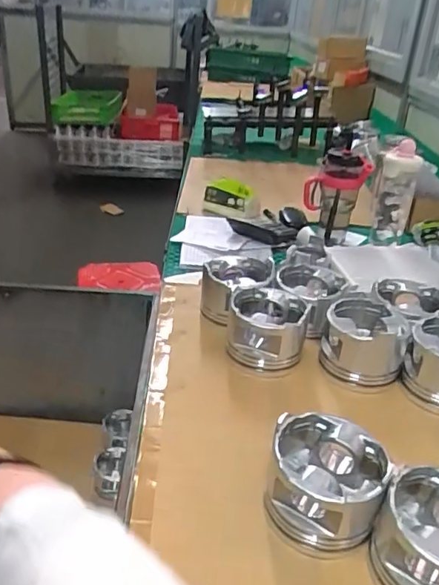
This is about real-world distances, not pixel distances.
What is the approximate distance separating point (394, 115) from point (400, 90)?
0.194 m

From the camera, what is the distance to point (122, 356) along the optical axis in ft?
4.132

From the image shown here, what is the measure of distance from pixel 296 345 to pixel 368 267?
0.584m

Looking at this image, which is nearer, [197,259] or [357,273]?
[197,259]

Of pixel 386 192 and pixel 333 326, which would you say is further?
pixel 386 192

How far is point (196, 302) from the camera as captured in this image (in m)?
0.823

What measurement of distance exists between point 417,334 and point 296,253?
416mm

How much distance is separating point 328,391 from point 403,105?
213.6 cm

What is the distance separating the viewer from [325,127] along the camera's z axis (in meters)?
2.040

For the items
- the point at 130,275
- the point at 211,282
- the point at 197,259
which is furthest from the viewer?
the point at 130,275

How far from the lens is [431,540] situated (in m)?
0.394

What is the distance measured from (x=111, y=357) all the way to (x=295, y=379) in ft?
2.266

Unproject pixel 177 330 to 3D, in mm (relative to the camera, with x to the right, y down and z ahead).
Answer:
(-61, 55, 746)

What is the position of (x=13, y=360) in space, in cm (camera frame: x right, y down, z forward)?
(-51.9, 17.2, 128.1)

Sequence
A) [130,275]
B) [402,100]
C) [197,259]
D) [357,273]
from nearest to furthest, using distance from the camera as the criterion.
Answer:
1. [197,259]
2. [357,273]
3. [130,275]
4. [402,100]

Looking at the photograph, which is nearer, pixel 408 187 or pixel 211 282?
pixel 211 282

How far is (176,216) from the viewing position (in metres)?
1.360

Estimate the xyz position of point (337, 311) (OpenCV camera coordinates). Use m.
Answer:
(0.158, 0.026, 0.705)

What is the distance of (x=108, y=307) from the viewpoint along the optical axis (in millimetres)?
1228

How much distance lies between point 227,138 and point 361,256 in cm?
104.1

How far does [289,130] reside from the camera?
206.6 cm

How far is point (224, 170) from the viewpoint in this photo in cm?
178.4

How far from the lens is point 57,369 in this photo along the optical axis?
4.235 ft
